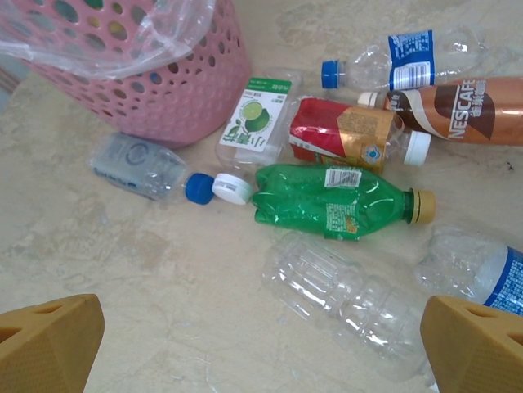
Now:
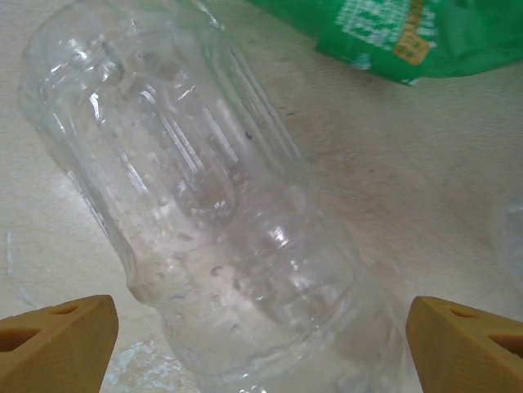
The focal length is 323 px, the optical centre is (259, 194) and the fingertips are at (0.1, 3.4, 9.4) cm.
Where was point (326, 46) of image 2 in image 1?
[326, 236]
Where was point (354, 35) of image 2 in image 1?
[333, 230]
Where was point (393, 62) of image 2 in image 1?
[348, 234]
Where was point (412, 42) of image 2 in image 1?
[351, 227]
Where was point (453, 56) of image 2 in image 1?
[367, 227]
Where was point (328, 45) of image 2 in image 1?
[327, 235]
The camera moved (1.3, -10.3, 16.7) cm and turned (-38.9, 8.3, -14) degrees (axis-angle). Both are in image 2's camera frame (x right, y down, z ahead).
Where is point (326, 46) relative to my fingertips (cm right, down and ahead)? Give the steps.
In image 1: (326, 236)
Lens distortion: small
Corrected for the turn = (326, 236) rotated by (38.9, -8.3, 14) degrees = (299, 12)
Parallax in y = 12 - 46 = -34 px
Pixels from centre = 12 - 194 = -182 px
Depth = (focal length × move down - pixels from centre × move ahead) / parallax = (323 × (-10.3) - (-182) × 16.7) / (-34) = (-3326.9 - (-3039.4)) / (-34) = -287.5 / (-34) = 8.5 cm
Right of the camera = (x - centre x) × depth / focal length = (326 - 259) × 8.5 / 323 = 1.8 cm
Down from the camera = (y - centre y) × depth / focal length = (46 - 194) × 8.5 / 323 = -3.9 cm
From the fingertips = (right, down, depth) - fingertips = (1.8, -3.9, 8.5) - (0.1, 3.4, 9.4) = (1.7, -7.3, -0.9) cm
If I closed now, would that point be between the fingertips? no
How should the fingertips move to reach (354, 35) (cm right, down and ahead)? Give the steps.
In image 1: (333, 230)
Lens distortion: small
Corrected for the turn = (333, 230) rotated by (38.9, -8.3, 14) degrees = (309, 7)
Parallax in x = 309 - 354 = -45 px
Pixels from centre = 309 - 259 = 50 px
Depth = (focal length × move right - pixels from centre × move ahead) / parallax = (323 × 1.3 - 50 × 16.7) / (-45) = (419.9 - 835) / (-45) = -415.1 / (-45) = 9.2 cm
Right of the camera = (x - centre x) × depth / focal length = (354 - 259) × 9.2 / 323 = 2.7 cm
Down from the camera = (y - centre y) × depth / focal length = (35 - 194) × 9.2 / 323 = -4.5 cm
From the fingertips = (right, down, depth) - fingertips = (2.7, -4.5, 9.2) - (0.1, 3.4, 9.4) = (2.6, -7.9, -0.2) cm
If I closed now, would that point be between the fingertips? no
